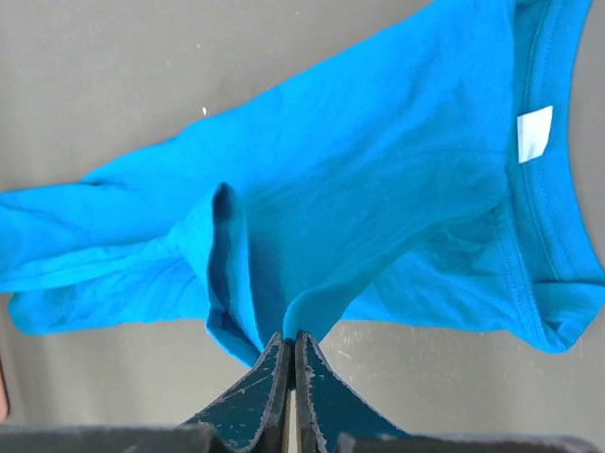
> Laying a cloth over one half of the frame, right or left, which half leaves the white label located at (533, 125) uncovered?
left
> Which half, bottom or top, does the white label located at (533, 125) occupy after the frame is given a three-quarter turn anticlockwise?
bottom
